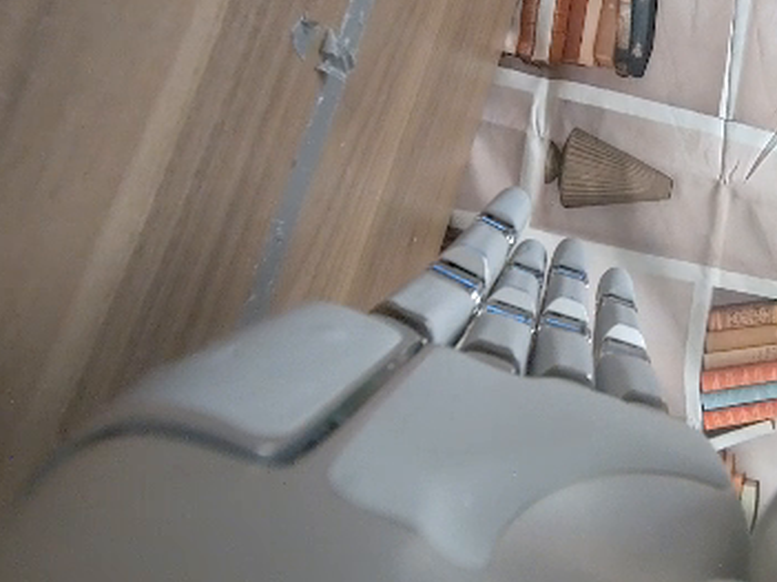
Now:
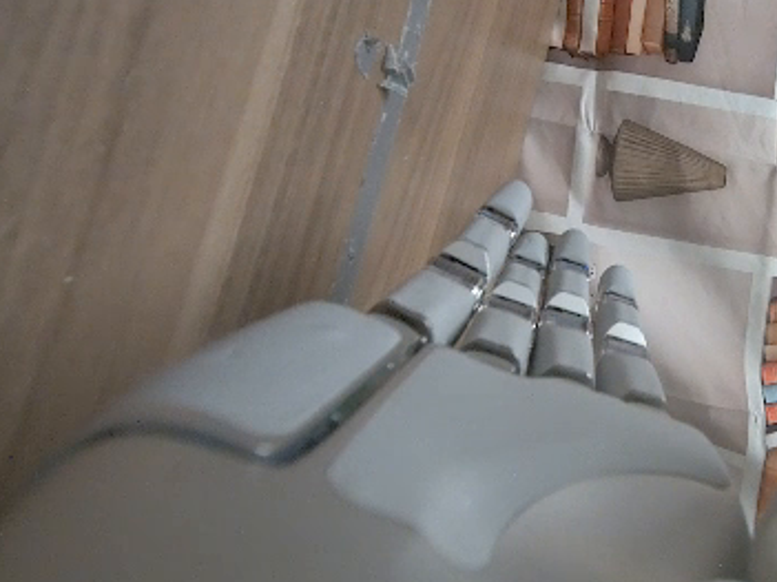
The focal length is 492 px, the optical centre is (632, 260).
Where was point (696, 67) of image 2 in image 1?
[645, 82]
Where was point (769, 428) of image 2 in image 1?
[706, 434]
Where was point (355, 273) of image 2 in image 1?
[281, 255]
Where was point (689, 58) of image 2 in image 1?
[639, 73]
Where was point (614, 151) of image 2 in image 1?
[563, 158]
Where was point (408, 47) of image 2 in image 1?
[349, 34]
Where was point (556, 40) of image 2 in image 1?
[510, 47]
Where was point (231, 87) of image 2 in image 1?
[154, 50]
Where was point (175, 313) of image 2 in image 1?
[78, 274]
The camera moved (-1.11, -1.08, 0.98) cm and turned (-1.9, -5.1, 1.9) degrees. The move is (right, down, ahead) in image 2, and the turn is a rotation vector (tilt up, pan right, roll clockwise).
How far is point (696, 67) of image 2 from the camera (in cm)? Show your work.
Same point in image 1: (645, 82)
Lens distortion: small, but non-square pixels can throw off triangulation
Depth by eye ≈ 50.9 cm
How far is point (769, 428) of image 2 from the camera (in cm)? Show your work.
Same point in image 1: (706, 434)
Lens distortion: small, but non-square pixels can throw off triangulation
Depth by eye ≈ 50.0 cm
